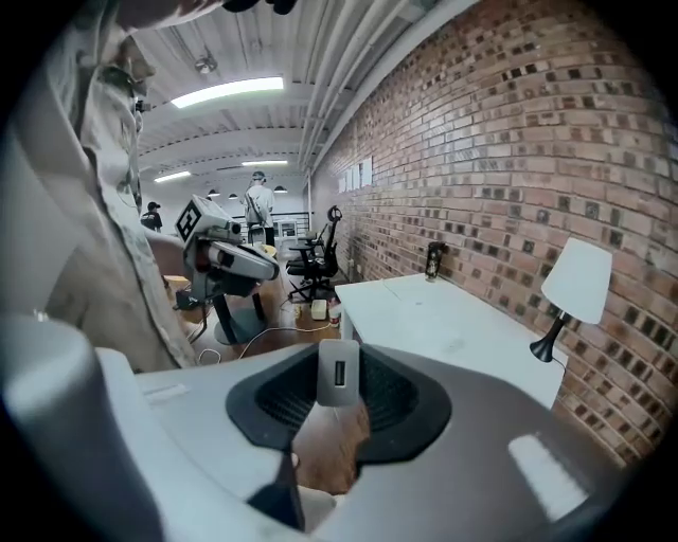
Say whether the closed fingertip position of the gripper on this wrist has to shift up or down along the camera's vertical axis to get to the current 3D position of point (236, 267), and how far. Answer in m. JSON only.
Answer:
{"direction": "up", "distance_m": 0.053}

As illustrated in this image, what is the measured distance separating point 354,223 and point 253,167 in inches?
171.92

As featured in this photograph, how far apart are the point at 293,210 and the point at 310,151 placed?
5.621ft

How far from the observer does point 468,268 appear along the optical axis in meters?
0.65

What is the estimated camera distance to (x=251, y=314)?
162.3cm

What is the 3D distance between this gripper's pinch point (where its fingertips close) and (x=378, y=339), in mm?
371

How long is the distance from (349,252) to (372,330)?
1.91 metres

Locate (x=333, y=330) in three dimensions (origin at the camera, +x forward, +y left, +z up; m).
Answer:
(1.469, 0.087, -0.611)

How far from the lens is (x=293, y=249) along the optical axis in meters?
1.60

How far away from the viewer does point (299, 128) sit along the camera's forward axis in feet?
9.81

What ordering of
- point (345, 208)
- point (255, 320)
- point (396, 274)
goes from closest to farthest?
point (396, 274) < point (255, 320) < point (345, 208)

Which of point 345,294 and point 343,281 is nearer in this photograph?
point 345,294

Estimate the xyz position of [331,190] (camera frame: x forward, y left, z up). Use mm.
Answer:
(3062, 227, 1571)

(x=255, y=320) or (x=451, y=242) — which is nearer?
(x=451, y=242)

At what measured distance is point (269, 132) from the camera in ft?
9.48

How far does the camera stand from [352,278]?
7.527 ft

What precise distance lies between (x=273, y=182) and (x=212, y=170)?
222.8 centimetres

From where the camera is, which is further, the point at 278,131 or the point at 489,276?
the point at 278,131

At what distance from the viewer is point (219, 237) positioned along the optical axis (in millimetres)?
214

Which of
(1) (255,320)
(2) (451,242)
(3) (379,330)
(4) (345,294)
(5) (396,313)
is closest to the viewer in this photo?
(3) (379,330)

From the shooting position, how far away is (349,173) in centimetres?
205.8

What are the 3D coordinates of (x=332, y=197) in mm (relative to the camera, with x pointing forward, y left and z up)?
(3018, 200, 1384)

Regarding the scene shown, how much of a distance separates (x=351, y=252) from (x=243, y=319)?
1600mm

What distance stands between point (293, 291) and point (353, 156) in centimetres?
192.9

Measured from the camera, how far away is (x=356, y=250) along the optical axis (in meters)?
2.04

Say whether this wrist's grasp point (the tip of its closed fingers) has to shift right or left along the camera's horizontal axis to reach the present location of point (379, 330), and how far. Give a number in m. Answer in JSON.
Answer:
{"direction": "right", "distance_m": 0.121}

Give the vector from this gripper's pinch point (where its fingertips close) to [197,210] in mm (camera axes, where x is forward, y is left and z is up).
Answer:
(76, 208, 138)
